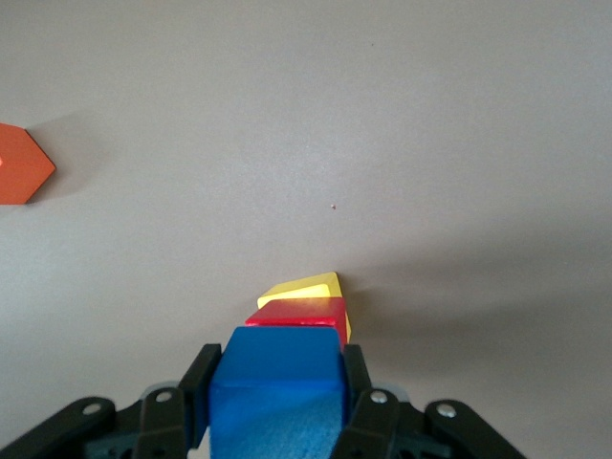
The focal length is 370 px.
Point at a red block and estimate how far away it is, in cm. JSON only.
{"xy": [292, 311], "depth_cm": 19.5}
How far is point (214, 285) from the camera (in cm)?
30.0
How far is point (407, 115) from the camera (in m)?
0.264
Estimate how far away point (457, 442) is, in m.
0.094
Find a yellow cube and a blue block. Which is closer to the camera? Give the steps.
Yellow cube: pixel (323, 286), depth ≈ 24.2 cm
Blue block: pixel (277, 391), depth ≈ 12.6 cm
Compare the depths: 12.6 < 24.2
Answer: blue block
